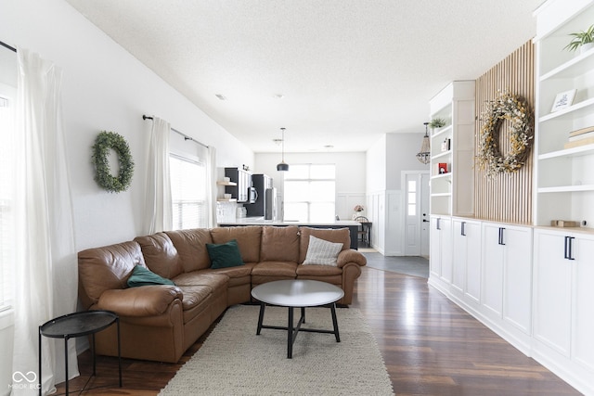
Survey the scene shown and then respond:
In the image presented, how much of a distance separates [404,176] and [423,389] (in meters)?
5.95

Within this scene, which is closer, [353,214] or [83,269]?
[83,269]

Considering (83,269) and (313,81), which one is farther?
(313,81)

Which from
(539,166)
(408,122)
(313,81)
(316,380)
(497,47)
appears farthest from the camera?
(408,122)

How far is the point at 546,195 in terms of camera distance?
2695 millimetres

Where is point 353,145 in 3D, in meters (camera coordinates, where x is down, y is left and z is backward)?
(-1.57, -1.67, -8.89)

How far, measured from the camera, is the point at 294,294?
2918 millimetres

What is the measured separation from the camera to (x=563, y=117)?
267cm

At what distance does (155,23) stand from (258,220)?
4721 mm

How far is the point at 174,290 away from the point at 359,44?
117 inches

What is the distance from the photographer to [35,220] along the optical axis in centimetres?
208

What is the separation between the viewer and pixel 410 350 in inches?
109

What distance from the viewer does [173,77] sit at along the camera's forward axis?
4039 millimetres

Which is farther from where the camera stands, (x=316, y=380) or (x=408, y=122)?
(x=408, y=122)

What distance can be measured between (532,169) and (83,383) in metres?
4.42

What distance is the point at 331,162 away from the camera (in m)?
10.1

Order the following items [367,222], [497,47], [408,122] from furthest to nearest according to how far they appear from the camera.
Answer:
[367,222] > [408,122] > [497,47]

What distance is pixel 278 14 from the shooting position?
2648 millimetres

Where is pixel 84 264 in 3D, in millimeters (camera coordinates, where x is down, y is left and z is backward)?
(560, 1776, -2508)

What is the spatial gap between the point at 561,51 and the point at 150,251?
177 inches

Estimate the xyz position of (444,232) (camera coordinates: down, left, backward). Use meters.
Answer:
(0.51, -2.18, -4.44)

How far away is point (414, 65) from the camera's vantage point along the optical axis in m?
3.64

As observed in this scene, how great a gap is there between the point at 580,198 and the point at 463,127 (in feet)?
6.25
